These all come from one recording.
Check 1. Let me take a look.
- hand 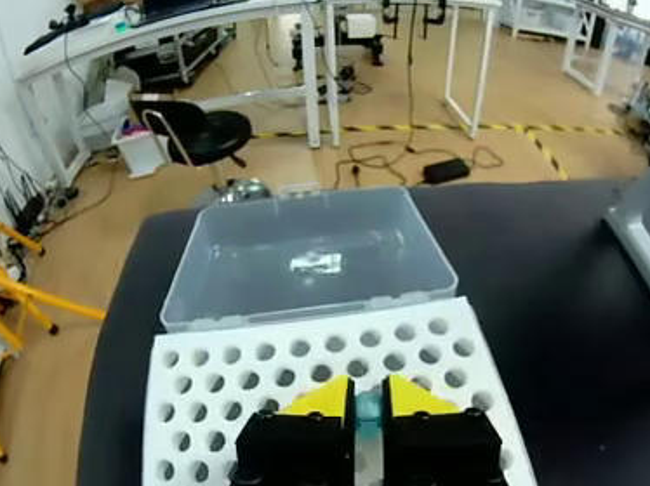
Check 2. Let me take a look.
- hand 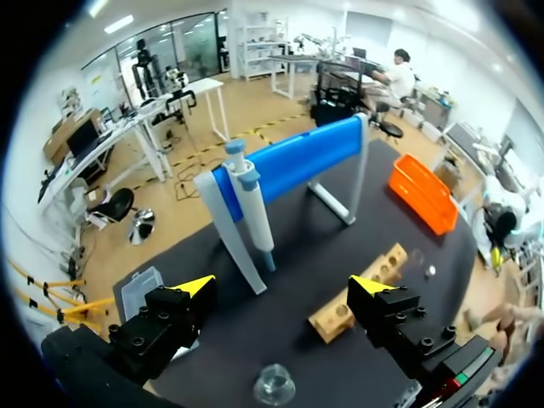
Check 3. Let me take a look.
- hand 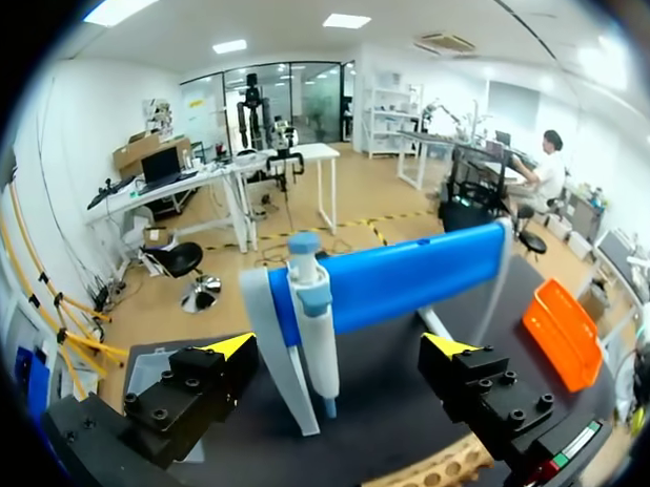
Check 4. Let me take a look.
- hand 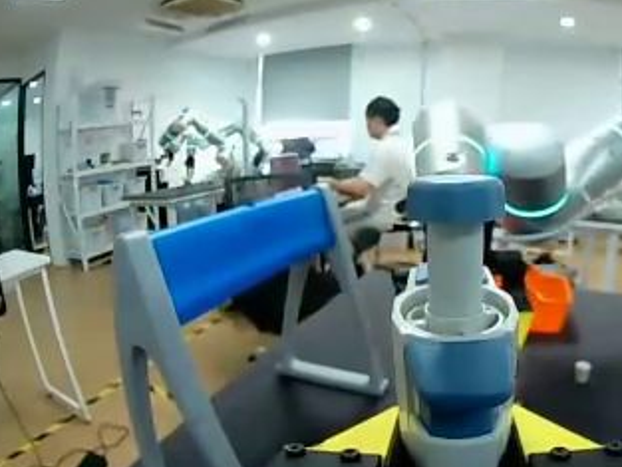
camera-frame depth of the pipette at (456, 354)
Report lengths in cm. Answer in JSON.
{"answer_cm": 8}
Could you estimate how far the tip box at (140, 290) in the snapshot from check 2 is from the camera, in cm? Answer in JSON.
{"answer_cm": 31}
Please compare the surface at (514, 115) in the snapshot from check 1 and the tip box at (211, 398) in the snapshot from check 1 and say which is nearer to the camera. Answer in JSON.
{"answer": "tip box at (211, 398) in the snapshot from check 1"}
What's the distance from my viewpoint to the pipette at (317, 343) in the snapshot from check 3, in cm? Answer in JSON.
{"answer_cm": 14}
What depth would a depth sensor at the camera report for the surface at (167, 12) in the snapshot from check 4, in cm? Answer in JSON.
{"answer_cm": 400}
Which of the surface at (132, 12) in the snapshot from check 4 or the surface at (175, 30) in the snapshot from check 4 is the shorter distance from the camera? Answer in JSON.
{"answer": "surface at (132, 12) in the snapshot from check 4"}
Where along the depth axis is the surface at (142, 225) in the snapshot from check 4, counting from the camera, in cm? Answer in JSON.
{"answer_cm": 504}
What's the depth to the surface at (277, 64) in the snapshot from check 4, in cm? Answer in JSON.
{"answer_cm": 647}
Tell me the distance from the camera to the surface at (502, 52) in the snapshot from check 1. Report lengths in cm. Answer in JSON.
{"answer_cm": 282}
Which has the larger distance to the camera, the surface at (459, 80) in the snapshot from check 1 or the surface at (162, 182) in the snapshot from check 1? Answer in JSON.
{"answer": "surface at (459, 80) in the snapshot from check 1"}
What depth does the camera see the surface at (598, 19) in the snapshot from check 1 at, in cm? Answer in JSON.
{"answer_cm": 310}
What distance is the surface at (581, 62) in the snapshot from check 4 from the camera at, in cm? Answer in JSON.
{"answer_cm": 421}
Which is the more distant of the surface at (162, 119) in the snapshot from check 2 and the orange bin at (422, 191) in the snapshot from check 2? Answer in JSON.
{"answer": "surface at (162, 119) in the snapshot from check 2"}
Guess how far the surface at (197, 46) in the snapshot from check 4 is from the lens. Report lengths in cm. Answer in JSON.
{"answer_cm": 537}
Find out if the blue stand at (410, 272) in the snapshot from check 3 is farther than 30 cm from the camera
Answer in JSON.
{"answer": false}
